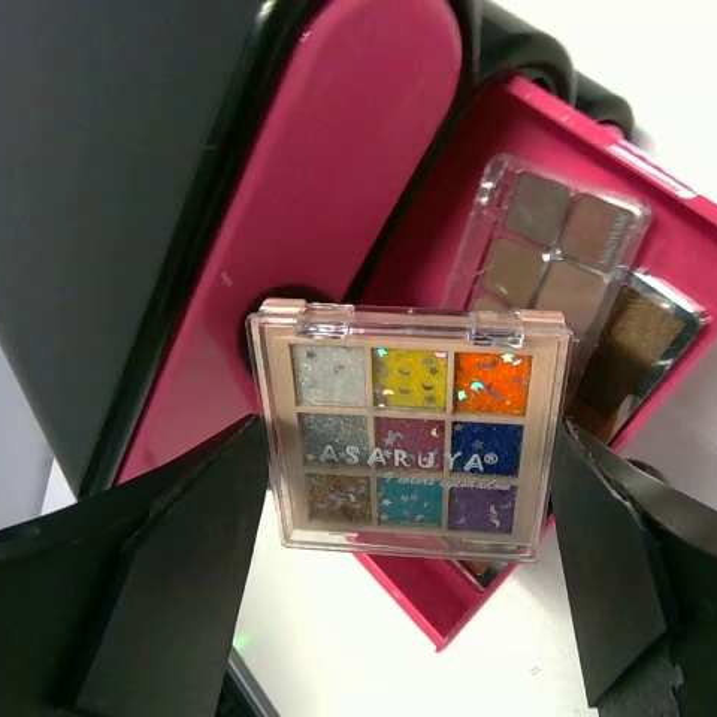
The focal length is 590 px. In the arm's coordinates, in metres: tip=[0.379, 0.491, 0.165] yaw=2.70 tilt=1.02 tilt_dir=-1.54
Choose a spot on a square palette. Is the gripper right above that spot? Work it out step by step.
Square palette: at (411, 418)
Where the gripper would land: (411, 432)
Error right in the picture ≈ 0.006 m
Error up in the picture ≈ 0.004 m
Picture right, in the arm's axes = (cos(yaw), sin(yaw)) = (cos(2.70), sin(2.70)) = (-0.904, 0.427)
Picture up, in the arm's axes = (-sin(yaw), cos(yaw)) = (-0.427, -0.904)
Move = error right · picture right + error up · picture up = 0.006 · (-0.904, 0.427) + 0.004 · (-0.427, -0.904) = (-0.007, -0.001) m
Target = tip + move = (0.379, 0.491) + (-0.007, -0.001) = (0.372, 0.490) m
Distance to move = √((-0.007)² + (-0.001)²) = 0.007 m
Lined up (within 0.02 m)? 0.007 < 0.02, so yes
